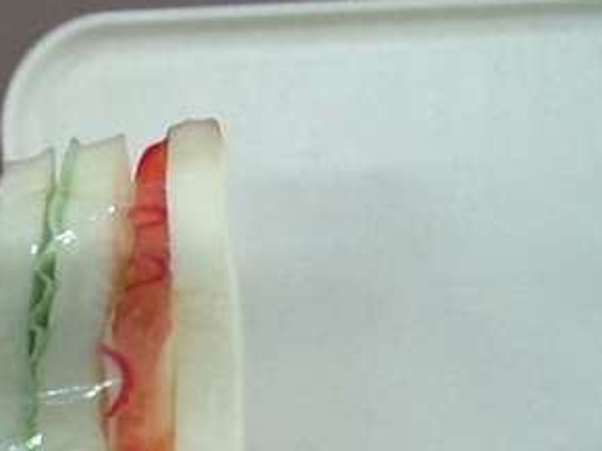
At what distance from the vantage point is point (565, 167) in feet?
0.89

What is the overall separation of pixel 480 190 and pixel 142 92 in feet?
0.36

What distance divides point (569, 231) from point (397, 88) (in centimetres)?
7.3

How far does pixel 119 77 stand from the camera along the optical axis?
252 millimetres

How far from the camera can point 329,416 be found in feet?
0.86

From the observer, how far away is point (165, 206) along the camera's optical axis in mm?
145

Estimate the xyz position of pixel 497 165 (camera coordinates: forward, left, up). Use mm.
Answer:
(268, -62, 18)

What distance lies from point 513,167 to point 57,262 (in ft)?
0.57

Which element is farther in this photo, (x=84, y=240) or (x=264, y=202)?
(x=264, y=202)

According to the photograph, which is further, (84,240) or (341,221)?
(341,221)

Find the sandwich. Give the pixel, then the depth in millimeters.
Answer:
(106,425), 122 millimeters

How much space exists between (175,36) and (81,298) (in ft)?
0.46

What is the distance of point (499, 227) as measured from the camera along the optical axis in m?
0.27

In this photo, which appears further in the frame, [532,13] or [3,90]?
[532,13]

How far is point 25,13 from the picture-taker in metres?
0.25

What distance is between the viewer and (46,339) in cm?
12.8

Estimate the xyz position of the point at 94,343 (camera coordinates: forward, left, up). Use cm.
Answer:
(12.8, 3.4, -1.9)

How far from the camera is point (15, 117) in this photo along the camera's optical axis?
0.25 metres
